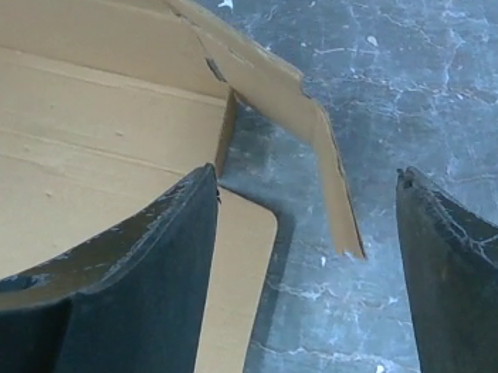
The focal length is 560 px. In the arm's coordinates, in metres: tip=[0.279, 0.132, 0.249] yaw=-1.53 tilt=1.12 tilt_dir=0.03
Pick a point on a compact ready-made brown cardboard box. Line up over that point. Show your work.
Compact ready-made brown cardboard box: at (48, 91)
Going straight down, the gripper lands at: (302, 222)
Gap right in the image ≈ -0.181 m
Gap up in the image ≈ 0.091 m
Image right, in the arm's axes = (cos(yaw), sin(yaw)) = (cos(-1.53), sin(-1.53)) = (0.041, -0.999)
Image up, in the arm's axes = (-sin(yaw), cos(yaw)) = (0.999, 0.041)
Move = gap right × image right + gap up × image up = -0.181 × (0.041, -0.999) + 0.091 × (0.999, 0.041) = (0.083, 0.185) m
New position = tip + move = (0.279, 0.132) + (0.083, 0.185) = (0.362, 0.317) m
Length of the move = √(0.083² + 0.185²) = 0.203 m
Already lined up (within 0.02 m)? 0.203 ≥ 0.02, so no
